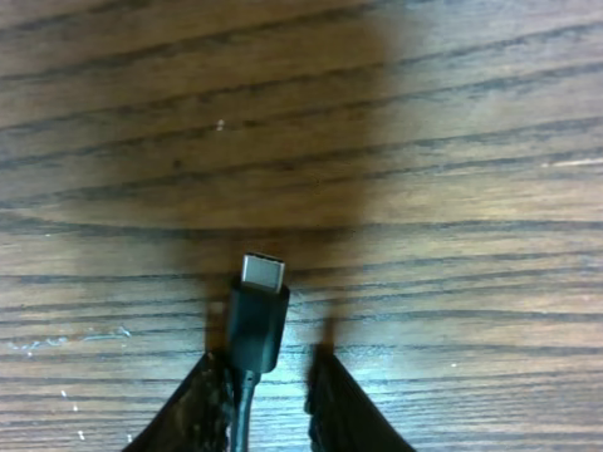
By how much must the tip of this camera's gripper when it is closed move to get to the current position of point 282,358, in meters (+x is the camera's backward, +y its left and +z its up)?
(-0.001, -0.001, 0.003)

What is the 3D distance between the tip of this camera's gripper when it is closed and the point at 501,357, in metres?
0.053

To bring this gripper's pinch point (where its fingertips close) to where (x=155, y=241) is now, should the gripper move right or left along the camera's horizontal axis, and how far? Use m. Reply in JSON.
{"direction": "left", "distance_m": 0.024}

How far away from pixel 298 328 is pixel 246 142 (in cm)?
4.3

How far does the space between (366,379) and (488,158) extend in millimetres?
58

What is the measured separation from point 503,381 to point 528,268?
0.032 m

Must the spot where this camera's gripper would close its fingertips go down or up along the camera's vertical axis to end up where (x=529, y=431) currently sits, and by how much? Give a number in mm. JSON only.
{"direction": "down", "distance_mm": 19}

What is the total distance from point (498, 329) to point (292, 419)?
0.055m

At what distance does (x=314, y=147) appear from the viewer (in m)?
0.075

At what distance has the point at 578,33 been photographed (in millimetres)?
69

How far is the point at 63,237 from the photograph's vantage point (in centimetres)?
8.0

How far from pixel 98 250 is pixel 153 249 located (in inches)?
0.46

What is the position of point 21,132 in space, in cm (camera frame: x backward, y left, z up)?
(-7.1, 5.1, 1.7)

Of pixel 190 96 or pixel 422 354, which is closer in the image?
pixel 190 96

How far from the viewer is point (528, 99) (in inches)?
2.89

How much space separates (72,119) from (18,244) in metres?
0.030

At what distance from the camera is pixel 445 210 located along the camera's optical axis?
8.2 cm

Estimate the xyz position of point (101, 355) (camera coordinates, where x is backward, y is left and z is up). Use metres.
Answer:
(-0.093, 0.047, -0.031)

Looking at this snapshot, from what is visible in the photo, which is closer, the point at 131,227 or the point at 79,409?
the point at 131,227

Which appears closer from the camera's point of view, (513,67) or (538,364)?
(513,67)

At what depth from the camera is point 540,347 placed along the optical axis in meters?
0.097

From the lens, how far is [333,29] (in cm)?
6.7

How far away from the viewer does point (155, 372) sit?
3.78 inches

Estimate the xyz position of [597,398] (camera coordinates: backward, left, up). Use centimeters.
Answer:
(-10.5, -7.3, -4.3)

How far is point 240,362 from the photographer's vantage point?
0.086m
